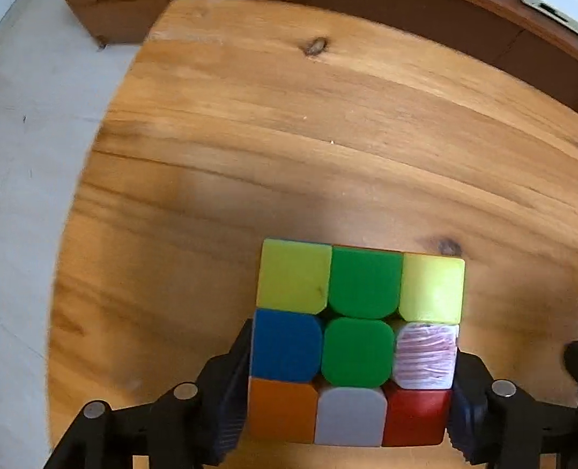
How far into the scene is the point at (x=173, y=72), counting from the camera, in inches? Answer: approximately 6.6 in
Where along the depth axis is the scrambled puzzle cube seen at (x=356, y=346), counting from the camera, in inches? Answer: approximately 2.9 in
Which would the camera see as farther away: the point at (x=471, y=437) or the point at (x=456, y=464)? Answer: the point at (x=456, y=464)
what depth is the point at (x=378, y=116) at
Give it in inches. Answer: approximately 6.3 in
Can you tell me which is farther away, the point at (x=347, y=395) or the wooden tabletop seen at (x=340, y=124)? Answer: the wooden tabletop seen at (x=340, y=124)
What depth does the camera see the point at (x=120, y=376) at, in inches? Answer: approximately 5.8 in
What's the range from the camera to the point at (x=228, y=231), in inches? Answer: approximately 6.1 in
